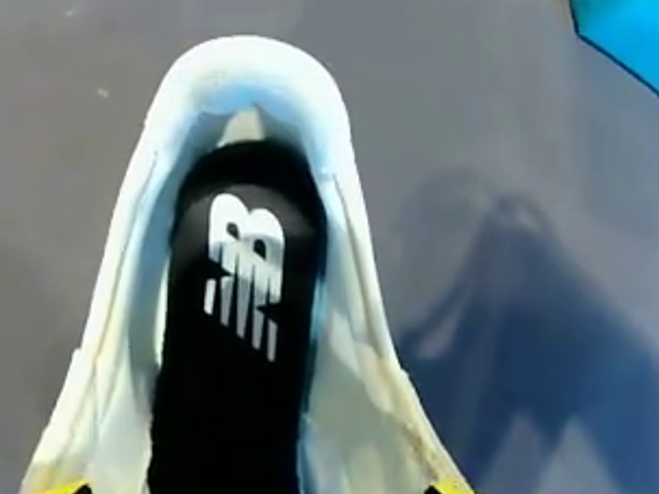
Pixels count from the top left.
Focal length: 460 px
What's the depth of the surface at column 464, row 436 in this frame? 22.1 centimetres.
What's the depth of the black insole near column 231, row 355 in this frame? 16.0 centimetres.
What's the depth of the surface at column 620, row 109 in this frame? 28.7 centimetres.
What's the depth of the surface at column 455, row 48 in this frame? 25.1 centimetres.
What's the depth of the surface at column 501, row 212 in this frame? 24.2 centimetres.
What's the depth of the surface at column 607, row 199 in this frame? 26.9 centimetres.
